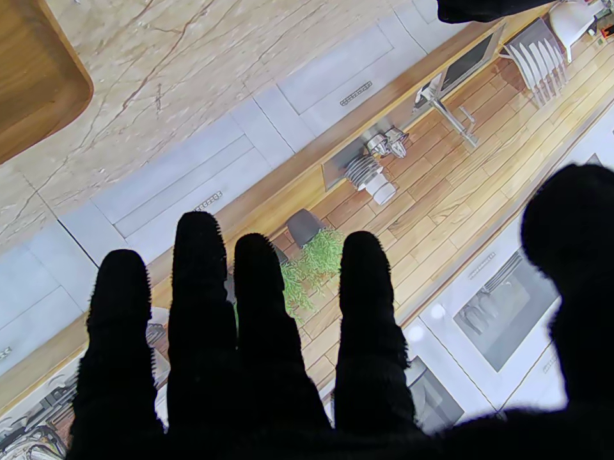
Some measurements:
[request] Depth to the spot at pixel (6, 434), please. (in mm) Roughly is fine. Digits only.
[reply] 395
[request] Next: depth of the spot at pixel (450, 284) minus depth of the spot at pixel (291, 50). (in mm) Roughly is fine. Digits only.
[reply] 161
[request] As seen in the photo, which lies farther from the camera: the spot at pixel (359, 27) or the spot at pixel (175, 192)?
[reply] spot at pixel (359, 27)
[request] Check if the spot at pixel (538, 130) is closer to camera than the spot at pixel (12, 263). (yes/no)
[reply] No.
